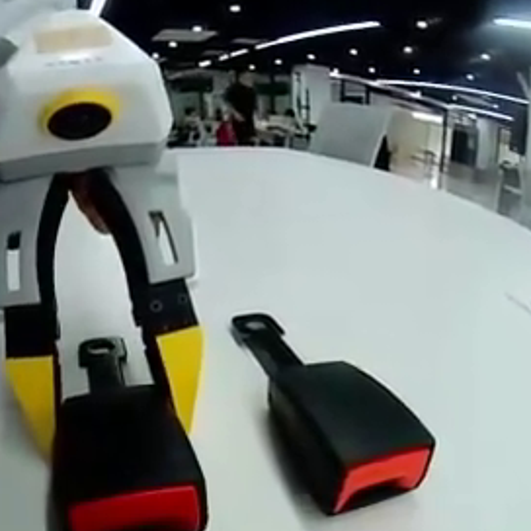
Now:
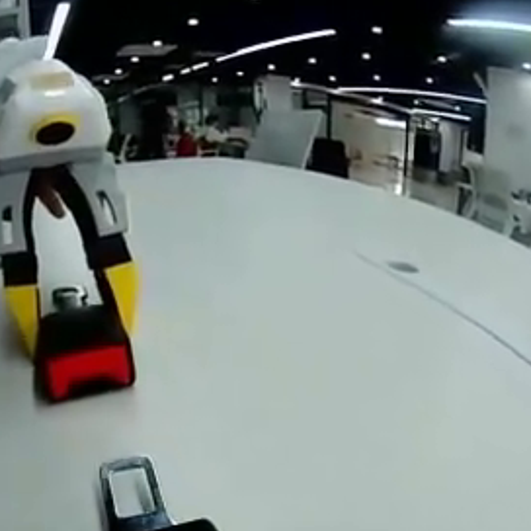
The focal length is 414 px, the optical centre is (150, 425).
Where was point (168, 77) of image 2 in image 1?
[205, 63]
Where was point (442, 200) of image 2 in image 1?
[479, 197]
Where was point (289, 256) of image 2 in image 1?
[433, 276]
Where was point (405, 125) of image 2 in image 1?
[441, 120]
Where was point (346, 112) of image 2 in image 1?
[384, 104]
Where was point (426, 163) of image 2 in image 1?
[463, 159]
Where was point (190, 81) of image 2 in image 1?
[227, 67]
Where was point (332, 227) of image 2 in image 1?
[445, 240]
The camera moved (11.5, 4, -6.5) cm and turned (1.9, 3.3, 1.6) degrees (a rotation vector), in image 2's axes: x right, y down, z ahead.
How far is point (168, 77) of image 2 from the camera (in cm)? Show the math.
In image 1: (205, 63)
Lens distortion: too large to triangulate
Estimated depth ≈ 466.9 cm
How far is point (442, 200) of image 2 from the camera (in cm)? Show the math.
In image 1: (479, 197)
Lens distortion: too large to triangulate
Estimated depth ≈ 339.6 cm
